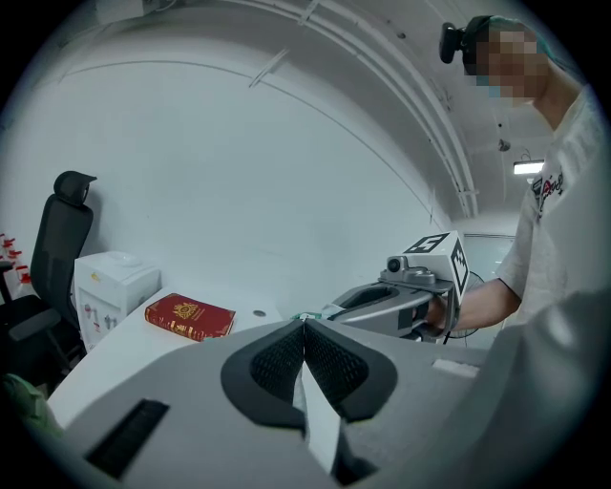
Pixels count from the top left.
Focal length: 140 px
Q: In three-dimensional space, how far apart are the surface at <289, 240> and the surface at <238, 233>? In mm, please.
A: 293 millimetres.
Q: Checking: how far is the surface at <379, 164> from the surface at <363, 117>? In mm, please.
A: 519 millimetres.
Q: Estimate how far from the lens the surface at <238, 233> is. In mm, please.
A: 723 millimetres.
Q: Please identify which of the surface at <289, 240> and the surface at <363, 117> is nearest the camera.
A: The surface at <289, 240>.
